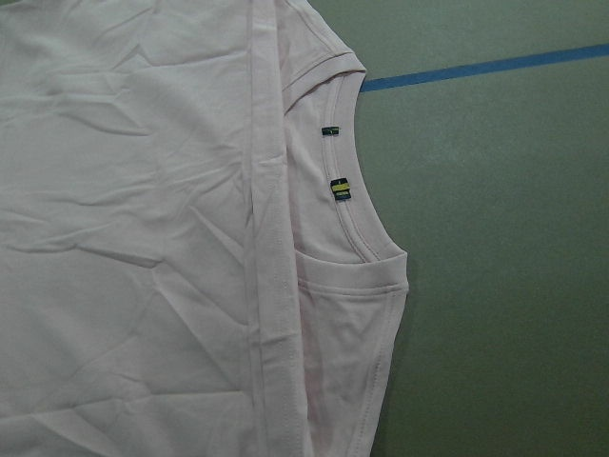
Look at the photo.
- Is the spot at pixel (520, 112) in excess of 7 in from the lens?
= Yep
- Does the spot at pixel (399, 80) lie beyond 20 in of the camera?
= Nope
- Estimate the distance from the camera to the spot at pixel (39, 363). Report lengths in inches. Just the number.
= 12
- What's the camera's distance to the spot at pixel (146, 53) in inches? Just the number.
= 16
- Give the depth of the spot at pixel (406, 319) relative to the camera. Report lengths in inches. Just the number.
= 11
